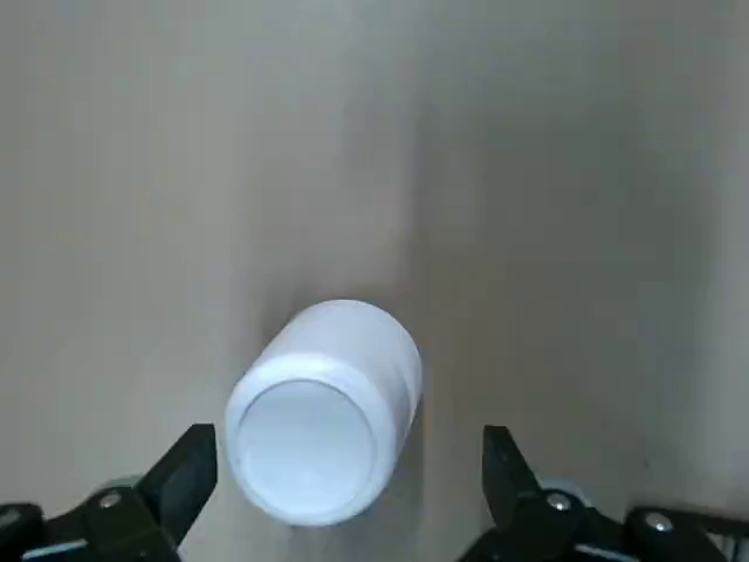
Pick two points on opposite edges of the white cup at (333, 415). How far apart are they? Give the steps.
Real span ≈ 5.6 cm
Edges: (241, 378), (403, 443)
Span in pixels = √((403 − 241)² + (443 − 378)²) = 175 px
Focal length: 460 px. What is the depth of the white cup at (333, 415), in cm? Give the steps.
Distance from the camera = focal length × real span / span in pixels = 460 × 5.6 / 175 = 14.7 cm
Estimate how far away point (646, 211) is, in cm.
20.4
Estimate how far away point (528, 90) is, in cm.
20.5
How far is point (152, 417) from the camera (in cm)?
22.9
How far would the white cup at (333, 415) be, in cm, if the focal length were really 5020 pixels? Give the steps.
Distance from the camera = focal length × real span / span in pixels = 5020 × 5.6 / 175 = 160.6 cm
